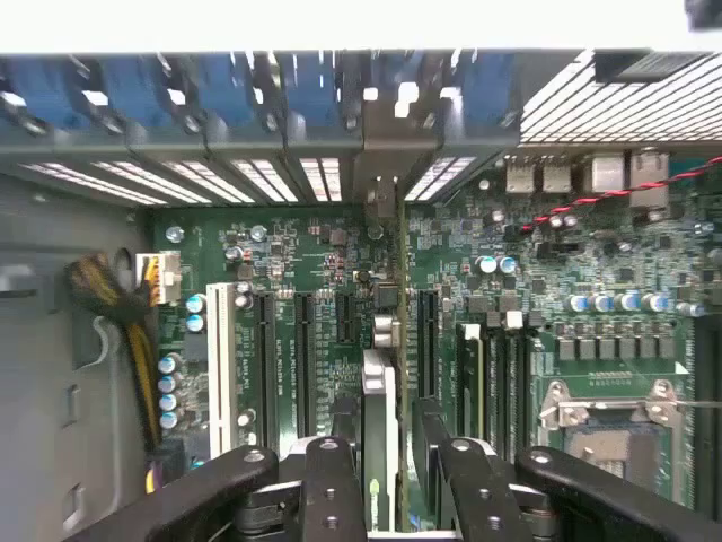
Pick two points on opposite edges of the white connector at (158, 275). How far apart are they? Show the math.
Physical size: about 2.3 cm
Edge pixels: (158, 253), (158, 304)
Size in pixels = 304 - 253 = 51 px
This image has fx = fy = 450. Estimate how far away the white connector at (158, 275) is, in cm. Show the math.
Distance = focal length * physical size / size in pixels = 450 * 2.3 / 51 = 20.3 cm
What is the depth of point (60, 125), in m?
0.11
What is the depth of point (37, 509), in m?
0.15
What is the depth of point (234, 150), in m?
0.12
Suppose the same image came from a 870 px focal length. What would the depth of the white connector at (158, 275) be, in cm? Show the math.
Distance = focal length * physical size / size in pixels = 870 * 2.3 / 51 = 39.2 cm
